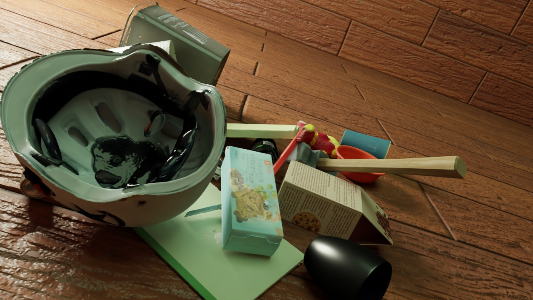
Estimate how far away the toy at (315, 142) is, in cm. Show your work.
Opposite edges: (296, 123), (339, 145)
Actual size ≈ 12.1 cm
Size in pixels = √((339 − 296)² + (145 − 123)²) = 48 px
Focal length ≈ 380 px
Depth = focal length × actual size / size in pixels = 380 × 12.1 / 48 = 95.8 cm
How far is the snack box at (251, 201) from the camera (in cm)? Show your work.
Opposite edges: (249, 149), (252, 254)
Actual size ≈ 15.7 cm
Size in pixels = √((252 − 249)² + (254 − 149)²) = 105 px
Depth = focal length × actual size / size in pixels = 380 × 15.7 / 105 = 56.8 cm
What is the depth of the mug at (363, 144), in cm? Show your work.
Opposite edges: (341, 137), (388, 150)
Actual size ≈ 12.9 cm
Size in pixels = √((388 − 341)² + (150 − 137)²) = 49 px
Depth = focal length × actual size / size in pixels = 380 × 12.9 / 49 = 100.0 cm
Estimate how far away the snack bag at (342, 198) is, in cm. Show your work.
Opposite edges: (277, 195), (392, 241)
Actual size ≈ 22.0 cm
Size in pixels = √((392 − 277)² + (241 − 195)²) = 124 px
Depth = focal length × actual size / size in pixels = 380 × 22.0 / 124 = 67.4 cm
